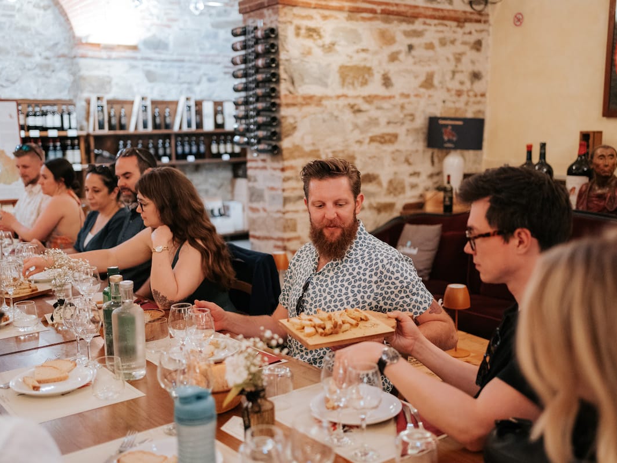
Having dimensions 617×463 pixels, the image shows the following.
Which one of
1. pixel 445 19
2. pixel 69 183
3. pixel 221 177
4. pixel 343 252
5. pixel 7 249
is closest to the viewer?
pixel 343 252

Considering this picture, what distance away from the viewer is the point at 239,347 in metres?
2.15

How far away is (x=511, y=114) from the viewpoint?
643 cm

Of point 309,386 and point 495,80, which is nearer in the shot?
point 309,386

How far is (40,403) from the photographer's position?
1.83 meters

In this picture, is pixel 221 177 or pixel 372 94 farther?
pixel 221 177

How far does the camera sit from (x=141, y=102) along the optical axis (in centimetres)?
818

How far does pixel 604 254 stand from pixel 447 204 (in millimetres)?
4937

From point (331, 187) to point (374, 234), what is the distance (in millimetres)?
3269

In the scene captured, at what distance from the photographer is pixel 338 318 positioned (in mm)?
2071

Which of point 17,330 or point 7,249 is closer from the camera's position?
point 17,330

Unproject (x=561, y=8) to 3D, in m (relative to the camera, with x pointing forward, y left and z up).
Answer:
(5.84, -2.30, 2.02)

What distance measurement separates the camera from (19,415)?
1.75 metres

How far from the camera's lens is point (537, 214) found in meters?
1.64

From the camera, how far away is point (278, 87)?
5417 mm

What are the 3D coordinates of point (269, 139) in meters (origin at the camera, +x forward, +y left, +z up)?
(5.49, 0.34, 0.78)

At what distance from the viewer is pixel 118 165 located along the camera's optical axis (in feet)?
13.2

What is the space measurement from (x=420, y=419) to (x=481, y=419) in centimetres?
25

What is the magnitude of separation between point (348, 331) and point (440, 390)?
21.7 inches

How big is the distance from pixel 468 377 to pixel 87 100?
713 centimetres

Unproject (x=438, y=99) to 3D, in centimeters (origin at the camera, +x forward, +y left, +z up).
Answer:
(638, -129, 131)

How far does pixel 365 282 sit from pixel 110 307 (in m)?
0.94

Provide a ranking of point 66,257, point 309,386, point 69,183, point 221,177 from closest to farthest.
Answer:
point 309,386
point 66,257
point 69,183
point 221,177
